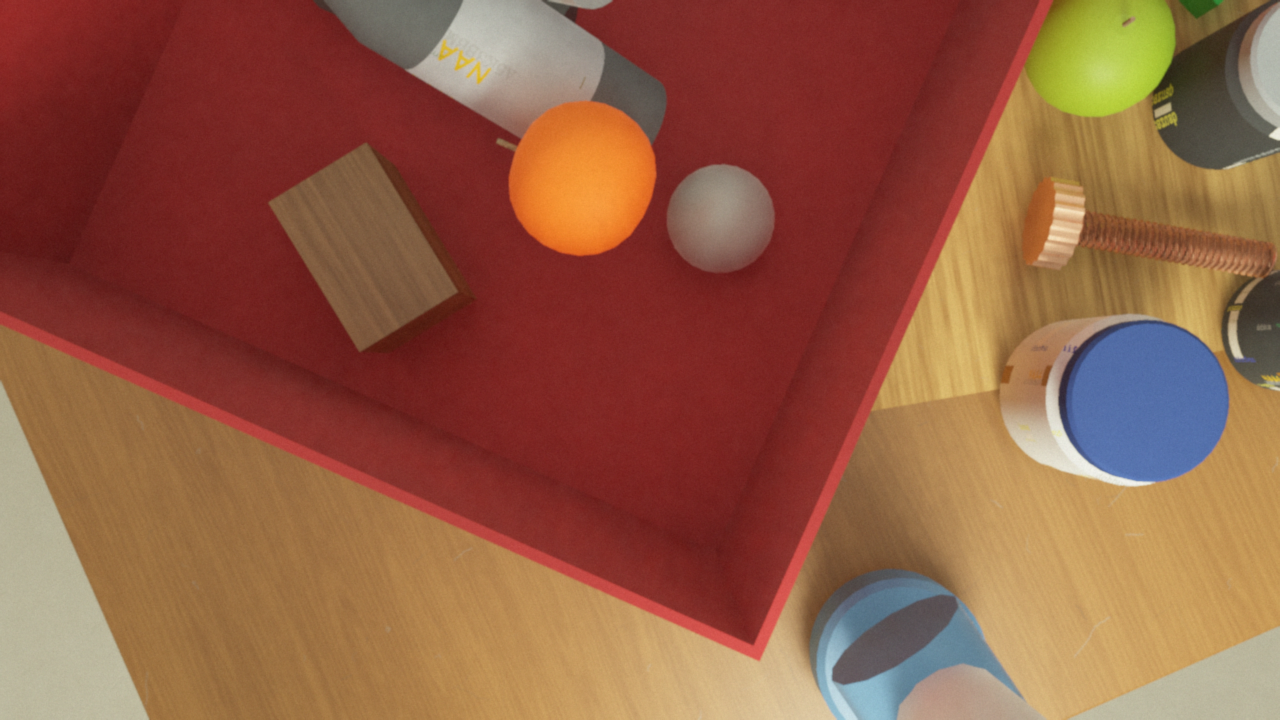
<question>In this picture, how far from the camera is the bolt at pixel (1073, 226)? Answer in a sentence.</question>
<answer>The bolt at pixel (1073, 226) sits about 600 millimeters away.</answer>
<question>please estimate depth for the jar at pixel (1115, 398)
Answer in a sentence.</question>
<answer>The jar at pixel (1115, 398) sits about 548 millimeters away.</answer>
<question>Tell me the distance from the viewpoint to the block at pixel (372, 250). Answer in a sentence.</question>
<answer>It's 578 millimeters away.</answer>
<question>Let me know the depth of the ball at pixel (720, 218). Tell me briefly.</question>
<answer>Looks like 590 millimeters.</answer>
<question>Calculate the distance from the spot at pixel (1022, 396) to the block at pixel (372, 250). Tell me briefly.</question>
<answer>Straight line: 339 millimeters.</answer>
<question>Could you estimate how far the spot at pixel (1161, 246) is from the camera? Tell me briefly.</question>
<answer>617 millimeters or so.</answer>
